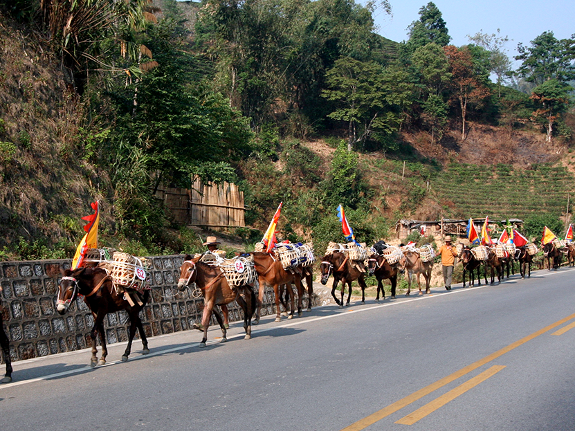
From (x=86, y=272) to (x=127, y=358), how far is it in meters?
1.60

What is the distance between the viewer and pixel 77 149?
21.1 meters

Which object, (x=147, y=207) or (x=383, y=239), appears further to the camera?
(x=383, y=239)

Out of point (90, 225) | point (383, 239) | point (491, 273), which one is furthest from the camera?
point (383, 239)

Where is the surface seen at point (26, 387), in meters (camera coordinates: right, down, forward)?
(-3.50, 2.30, 8.20)

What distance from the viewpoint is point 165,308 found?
538 inches

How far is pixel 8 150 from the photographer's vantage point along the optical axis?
58.6 feet

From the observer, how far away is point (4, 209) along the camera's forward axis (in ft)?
54.3

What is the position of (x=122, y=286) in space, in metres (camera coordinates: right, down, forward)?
(-2.78, 1.19, 10.40)

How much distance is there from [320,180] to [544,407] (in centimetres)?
4602

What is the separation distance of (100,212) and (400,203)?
4186 cm

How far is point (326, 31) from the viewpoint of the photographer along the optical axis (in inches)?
2414

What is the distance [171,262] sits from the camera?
46.6ft

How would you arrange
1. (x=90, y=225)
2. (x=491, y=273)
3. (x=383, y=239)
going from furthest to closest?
1. (x=383, y=239)
2. (x=491, y=273)
3. (x=90, y=225)

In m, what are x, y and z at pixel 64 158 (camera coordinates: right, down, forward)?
(-7.22, -1.86, 20.09)

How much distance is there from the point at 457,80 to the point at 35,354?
7766cm

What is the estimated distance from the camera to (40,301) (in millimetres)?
10764

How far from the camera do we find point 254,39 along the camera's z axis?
54.8 metres

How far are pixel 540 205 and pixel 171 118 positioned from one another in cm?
5452

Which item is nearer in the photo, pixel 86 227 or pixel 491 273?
pixel 86 227

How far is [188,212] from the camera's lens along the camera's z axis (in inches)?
1220

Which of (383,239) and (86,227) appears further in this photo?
(383,239)

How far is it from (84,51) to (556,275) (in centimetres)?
2510
